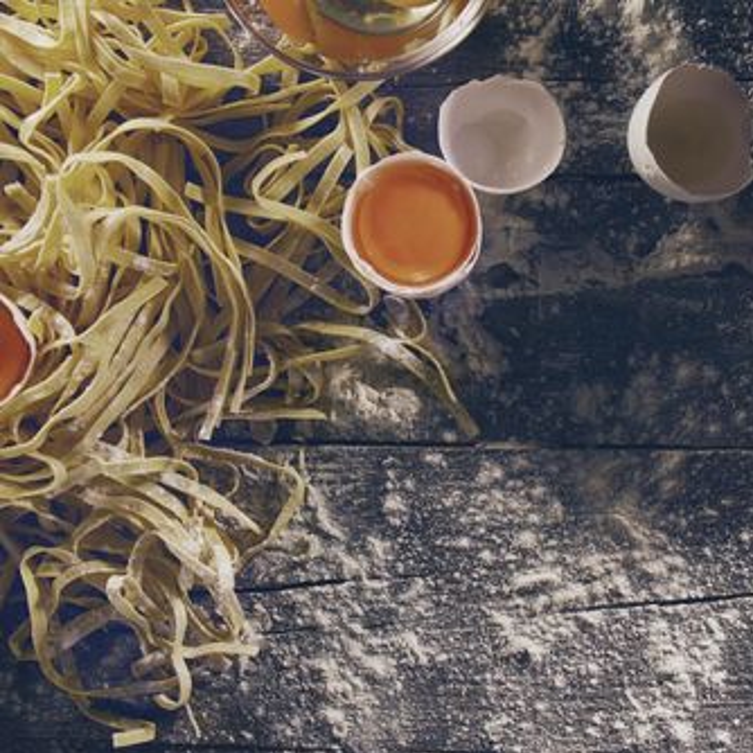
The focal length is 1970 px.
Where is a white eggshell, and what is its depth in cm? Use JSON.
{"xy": [693, 136], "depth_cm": 63.4}
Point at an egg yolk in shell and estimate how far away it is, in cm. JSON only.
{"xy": [415, 224], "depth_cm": 62.7}
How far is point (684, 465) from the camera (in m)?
0.663
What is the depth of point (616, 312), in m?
0.660
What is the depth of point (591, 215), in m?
0.658
